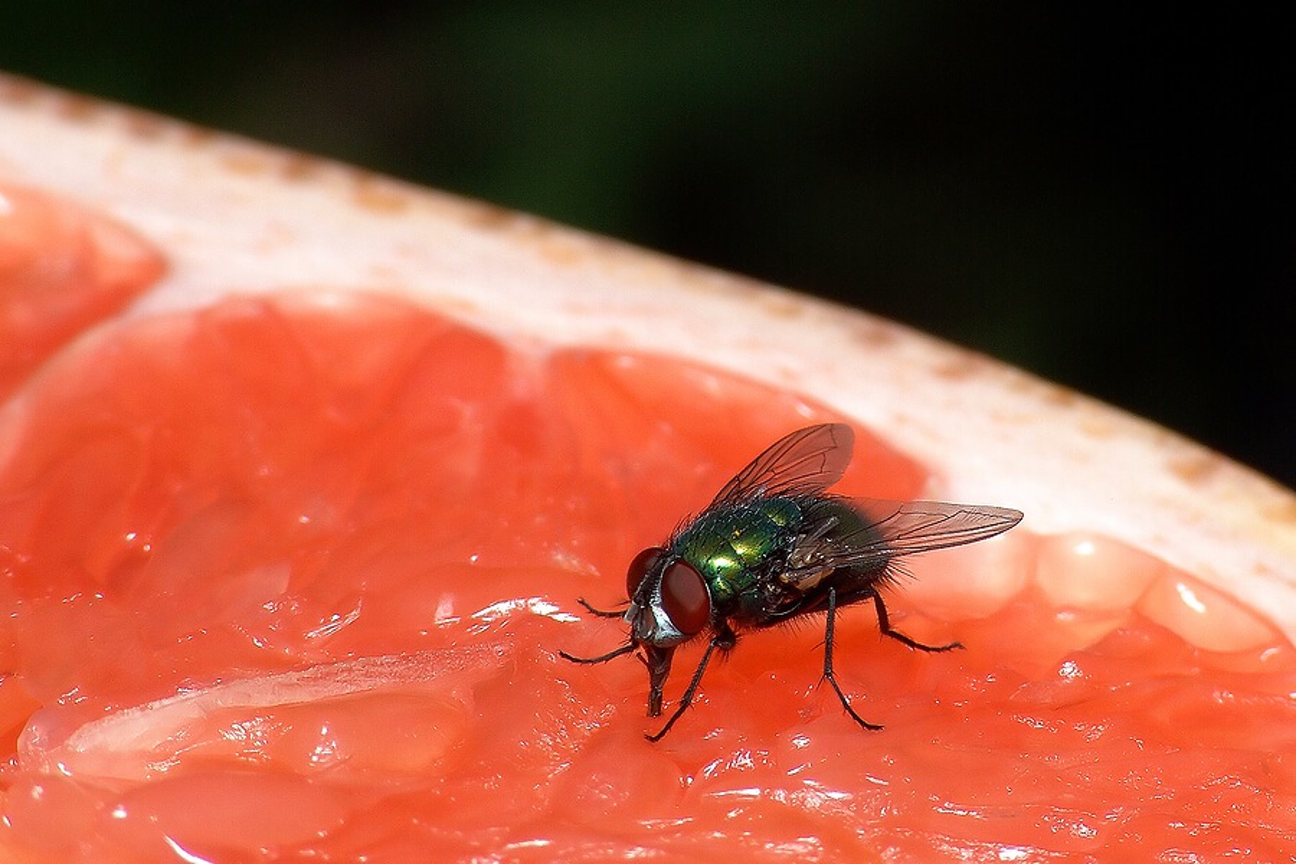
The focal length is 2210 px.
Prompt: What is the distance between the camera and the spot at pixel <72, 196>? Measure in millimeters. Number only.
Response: 71

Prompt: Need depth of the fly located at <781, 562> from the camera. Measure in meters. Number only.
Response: 0.061

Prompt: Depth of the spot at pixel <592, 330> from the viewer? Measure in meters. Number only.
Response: 0.068

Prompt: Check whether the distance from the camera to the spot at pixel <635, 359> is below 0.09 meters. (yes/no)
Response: Yes.

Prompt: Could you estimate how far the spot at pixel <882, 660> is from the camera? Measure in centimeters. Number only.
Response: 5.9

